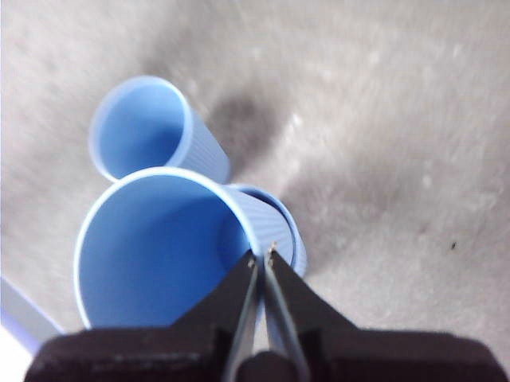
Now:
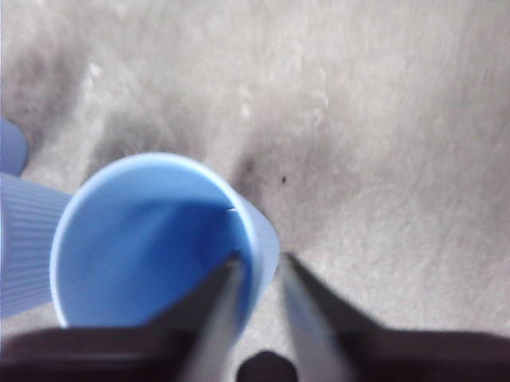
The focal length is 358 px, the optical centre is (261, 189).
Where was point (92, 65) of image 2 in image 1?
[295, 116]
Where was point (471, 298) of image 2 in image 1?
out of view
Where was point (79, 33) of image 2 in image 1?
[288, 87]
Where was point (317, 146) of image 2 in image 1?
[488, 224]
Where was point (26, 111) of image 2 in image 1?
[232, 141]
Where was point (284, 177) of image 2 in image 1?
[454, 242]
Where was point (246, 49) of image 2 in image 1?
[435, 131]
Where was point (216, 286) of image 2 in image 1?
on the gripper
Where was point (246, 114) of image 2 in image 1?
[427, 184]
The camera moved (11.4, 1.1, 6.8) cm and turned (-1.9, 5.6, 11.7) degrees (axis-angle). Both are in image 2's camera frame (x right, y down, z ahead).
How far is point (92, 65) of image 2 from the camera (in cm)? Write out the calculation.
In image 1: (295, 116)
Lens distortion: small
With the camera's turn undone = (295, 116) rotated by (1.9, -5.6, -11.7) degrees = (243, 102)
Disparity in x = 243 − 92 = 151 px
Pixels from centre = 243 − 261 = -18 px
Depth = (focal length × move right − pixels from centre × move ahead) ÷ disparity = (358 × 11.4 − (-18) × 6.8) ÷ 151 = (4081.2 − (-122.4)) ÷ 151 = 4203.6 ÷ 151 = 27.8 cm
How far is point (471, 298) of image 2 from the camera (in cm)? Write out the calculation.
In image 1: out of view, so can't triangulate
Depth by eye ≈ 20.0 cm
